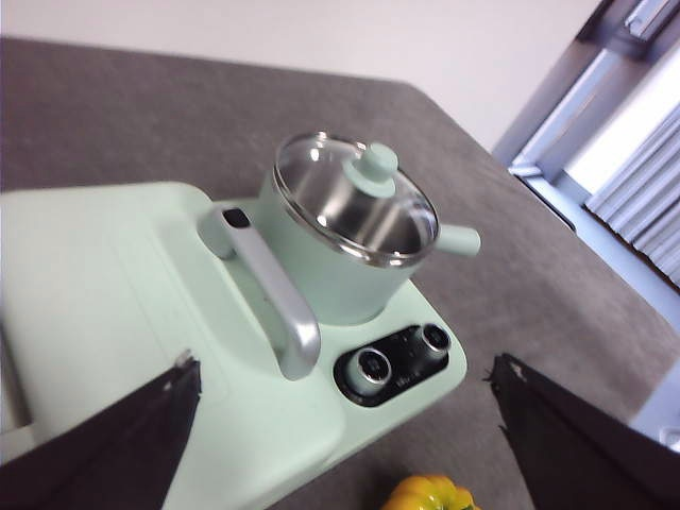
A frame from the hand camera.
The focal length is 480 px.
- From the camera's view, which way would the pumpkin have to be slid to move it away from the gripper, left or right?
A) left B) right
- B
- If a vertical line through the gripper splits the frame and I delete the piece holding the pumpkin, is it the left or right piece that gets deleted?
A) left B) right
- B
